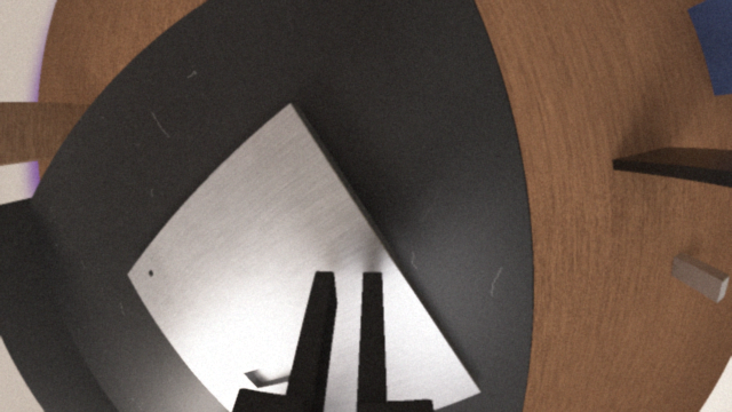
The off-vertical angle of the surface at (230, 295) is 90°.
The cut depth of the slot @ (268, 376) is 8mm.
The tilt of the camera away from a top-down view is 13°.
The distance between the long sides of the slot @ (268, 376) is 18mm.
